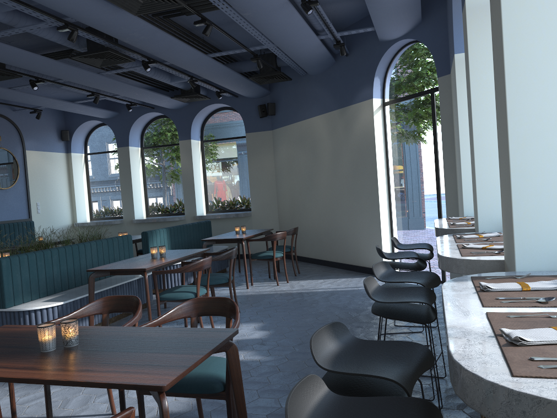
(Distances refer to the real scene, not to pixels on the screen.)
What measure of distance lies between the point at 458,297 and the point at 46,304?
14.3 ft

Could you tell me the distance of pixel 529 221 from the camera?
79.5 inches

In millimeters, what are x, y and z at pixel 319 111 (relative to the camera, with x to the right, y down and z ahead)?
(717, -1721, 8597)

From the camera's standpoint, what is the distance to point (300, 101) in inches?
359

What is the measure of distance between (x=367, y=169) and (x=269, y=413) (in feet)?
16.5

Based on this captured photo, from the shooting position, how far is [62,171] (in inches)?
456

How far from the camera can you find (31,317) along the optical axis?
476cm

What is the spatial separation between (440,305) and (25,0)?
5.57 meters

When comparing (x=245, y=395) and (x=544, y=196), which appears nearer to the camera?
(x=544, y=196)

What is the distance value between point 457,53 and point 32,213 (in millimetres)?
9276

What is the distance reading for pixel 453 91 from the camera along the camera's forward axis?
5.54 m

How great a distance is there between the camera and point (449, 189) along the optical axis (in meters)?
6.13

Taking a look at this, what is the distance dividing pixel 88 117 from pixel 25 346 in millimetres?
10171

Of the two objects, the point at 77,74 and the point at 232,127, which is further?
the point at 232,127

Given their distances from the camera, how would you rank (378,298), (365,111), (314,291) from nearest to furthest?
(378,298) < (314,291) < (365,111)

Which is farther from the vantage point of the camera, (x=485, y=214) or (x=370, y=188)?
(x=370, y=188)

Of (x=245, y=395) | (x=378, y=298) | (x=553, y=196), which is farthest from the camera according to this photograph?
(x=245, y=395)

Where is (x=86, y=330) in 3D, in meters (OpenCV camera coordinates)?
(-1.00, 0.63, 2.54)

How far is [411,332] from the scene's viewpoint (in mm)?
4558

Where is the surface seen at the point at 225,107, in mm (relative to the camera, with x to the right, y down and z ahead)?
(-1206, -2282, 11022)

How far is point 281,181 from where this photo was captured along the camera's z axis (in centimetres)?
1005

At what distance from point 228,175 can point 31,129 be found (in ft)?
14.6

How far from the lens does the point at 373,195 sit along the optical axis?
24.5 ft
